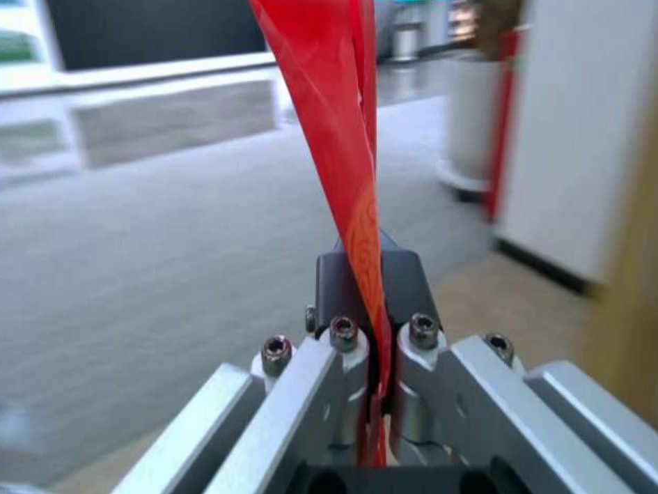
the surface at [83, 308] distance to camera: 1203 mm
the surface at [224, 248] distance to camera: 1432 mm
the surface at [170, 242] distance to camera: 1526 mm
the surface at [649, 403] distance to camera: 410 mm
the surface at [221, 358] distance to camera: 948 mm
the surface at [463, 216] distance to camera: 1431 mm
